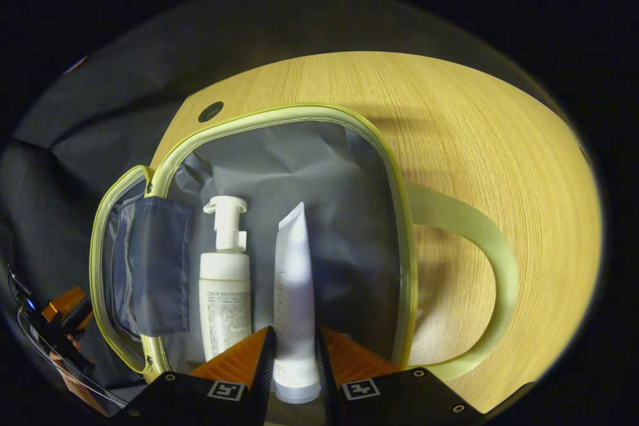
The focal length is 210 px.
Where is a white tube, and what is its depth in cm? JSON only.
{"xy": [295, 360], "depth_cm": 11.0}
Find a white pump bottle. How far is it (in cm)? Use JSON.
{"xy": [223, 264], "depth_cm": 16.4}
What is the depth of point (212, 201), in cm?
18.6
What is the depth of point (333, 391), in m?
0.064
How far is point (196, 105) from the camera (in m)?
0.281
